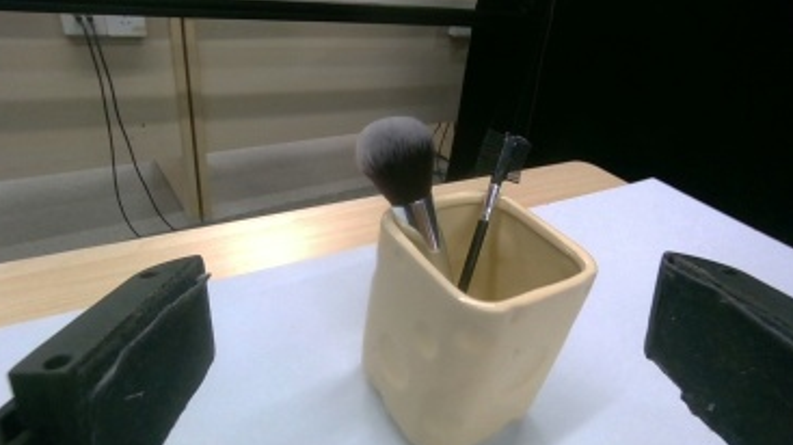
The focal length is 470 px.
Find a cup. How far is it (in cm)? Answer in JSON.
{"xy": [469, 320], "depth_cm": 18.0}
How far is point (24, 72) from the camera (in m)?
1.051
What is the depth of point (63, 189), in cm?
129.8
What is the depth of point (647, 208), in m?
0.515
